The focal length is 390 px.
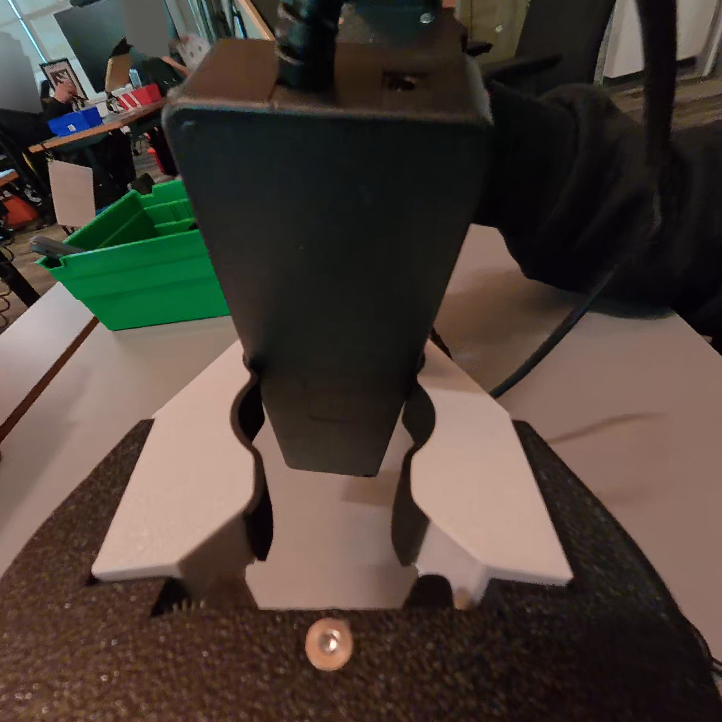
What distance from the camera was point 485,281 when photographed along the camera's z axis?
381mm

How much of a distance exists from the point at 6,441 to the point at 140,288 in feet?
0.64

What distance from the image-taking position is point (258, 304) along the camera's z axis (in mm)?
82

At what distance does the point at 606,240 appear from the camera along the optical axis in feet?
0.92

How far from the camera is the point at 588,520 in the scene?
7.3cm

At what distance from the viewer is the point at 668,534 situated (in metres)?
0.19

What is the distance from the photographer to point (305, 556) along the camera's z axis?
0.701 ft

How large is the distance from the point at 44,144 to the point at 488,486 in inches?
142.82

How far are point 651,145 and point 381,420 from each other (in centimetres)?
10.3

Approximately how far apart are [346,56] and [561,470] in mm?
83

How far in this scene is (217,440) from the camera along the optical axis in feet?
0.28

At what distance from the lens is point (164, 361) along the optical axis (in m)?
0.39

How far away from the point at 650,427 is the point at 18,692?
0.28 m

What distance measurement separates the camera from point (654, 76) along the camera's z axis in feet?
0.25

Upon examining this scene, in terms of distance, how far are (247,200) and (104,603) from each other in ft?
0.21

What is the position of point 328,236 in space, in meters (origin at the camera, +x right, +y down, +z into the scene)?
(-0.006, -0.021, 0.066)

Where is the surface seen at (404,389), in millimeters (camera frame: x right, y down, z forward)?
(12, 8, 112)

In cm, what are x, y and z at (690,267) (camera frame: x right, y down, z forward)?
(22.0, -6.2, 28.3)
